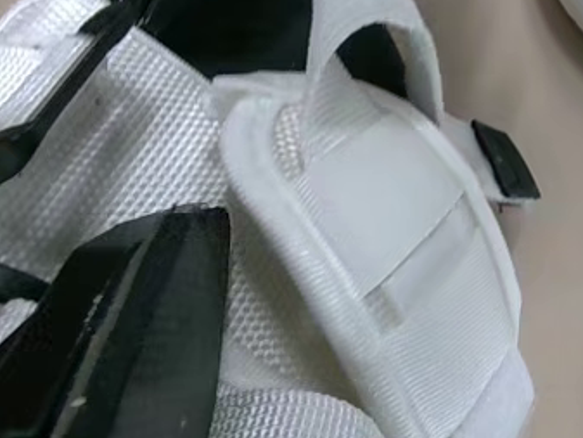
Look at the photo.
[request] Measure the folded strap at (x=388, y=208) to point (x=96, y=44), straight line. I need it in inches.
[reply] 1.9 inches.
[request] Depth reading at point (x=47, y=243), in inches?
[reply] 3.7 inches.
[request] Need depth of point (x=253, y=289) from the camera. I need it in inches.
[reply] 4.1 inches.
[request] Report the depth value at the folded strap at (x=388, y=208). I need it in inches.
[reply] 4.2 inches.
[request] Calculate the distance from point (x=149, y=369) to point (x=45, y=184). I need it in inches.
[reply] 1.5 inches.
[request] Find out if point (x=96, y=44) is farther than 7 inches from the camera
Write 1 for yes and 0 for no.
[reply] 0
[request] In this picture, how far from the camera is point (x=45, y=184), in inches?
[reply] 3.8 inches.
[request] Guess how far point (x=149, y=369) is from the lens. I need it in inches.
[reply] 2.7 inches.
